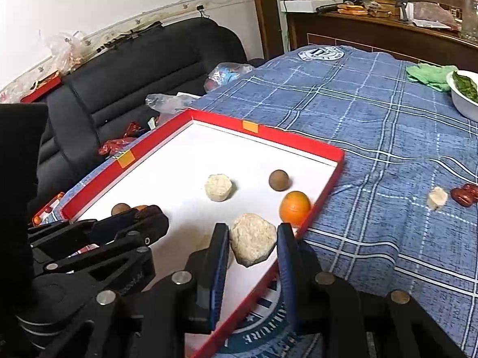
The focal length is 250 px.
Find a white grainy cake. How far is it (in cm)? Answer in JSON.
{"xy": [252, 235], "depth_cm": 11.3}
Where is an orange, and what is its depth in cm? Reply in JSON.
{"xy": [295, 206], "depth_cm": 21.9}
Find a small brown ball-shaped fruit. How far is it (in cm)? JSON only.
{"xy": [279, 180], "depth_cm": 26.2}
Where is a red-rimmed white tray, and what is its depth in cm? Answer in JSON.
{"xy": [166, 169], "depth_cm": 32.9}
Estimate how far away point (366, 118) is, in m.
0.359
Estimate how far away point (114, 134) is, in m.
0.987
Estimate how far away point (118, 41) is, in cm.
104.2
